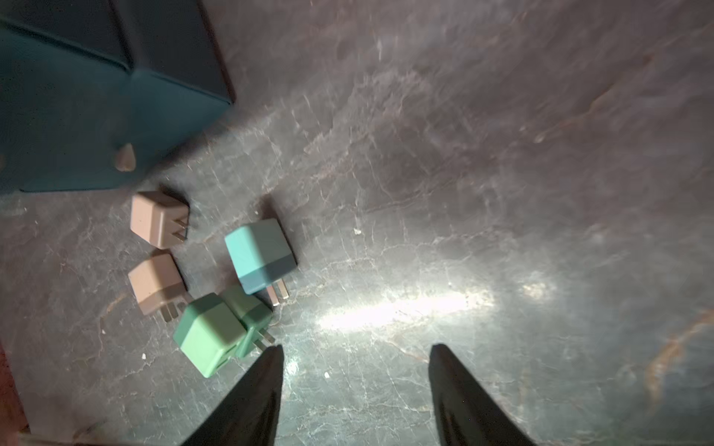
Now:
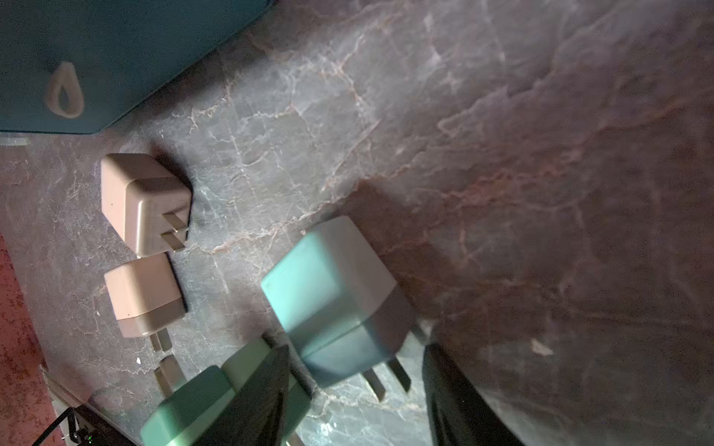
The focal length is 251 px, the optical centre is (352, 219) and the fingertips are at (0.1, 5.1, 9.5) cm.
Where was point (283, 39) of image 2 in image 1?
[236, 122]
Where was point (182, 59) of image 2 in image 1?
[183, 136]
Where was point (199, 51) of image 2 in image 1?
[193, 131]
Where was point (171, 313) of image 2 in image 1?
[177, 291]
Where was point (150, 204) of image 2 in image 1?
[167, 214]
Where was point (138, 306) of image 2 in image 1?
[157, 284]
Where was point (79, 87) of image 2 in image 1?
[133, 155]
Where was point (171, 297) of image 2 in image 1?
[177, 280]
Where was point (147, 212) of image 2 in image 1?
[165, 219]
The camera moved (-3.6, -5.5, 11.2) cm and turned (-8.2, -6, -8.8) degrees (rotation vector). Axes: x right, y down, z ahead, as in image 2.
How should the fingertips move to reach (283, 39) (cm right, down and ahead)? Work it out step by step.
Match in image 1: (236, 122)
Lens distortion: small, but non-square pixels can throw off triangulation
Estimated depth ≈ 10.1 cm
Right of the camera ≈ -2.8 cm
Down from the camera ≈ -6.7 cm
From the fingertips = (right, down, depth) − fingertips = (-2.8, -6.7, 10.1) − (0.1, 5.1, 9.5) = (-2.9, -11.8, 0.6) cm
Would the fingertips close on that exact spot? no
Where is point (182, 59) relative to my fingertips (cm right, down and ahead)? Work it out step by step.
Match in image 1: (183, 136)
Lens distortion: small
With the camera's turn undone = (183, 136) rotated by (8.2, 6, 8.8) degrees = (226, 77)
Shift in x = 226 − 182 = 44 px
Pixels from centre = 226 − 352 = -126 px
Depth = (focal length × move right − pixels from centre × move ahead) ÷ shift = (251 × (-3.6) − (-126) × 11.2) ÷ 44 = (-903.6 − (-1411.2)) ÷ 44 = 507.6 ÷ 44 = 11.5 cm
Right of the camera ≈ -7.9 cm
Down from the camera ≈ -6.8 cm
From the fingertips = (right, down, depth) − fingertips = (-7.9, -6.8, 11.5) − (0.1, 5.1, 9.5) = (-8.0, -11.9, 2.0) cm
Would the fingertips close on that exact spot? no
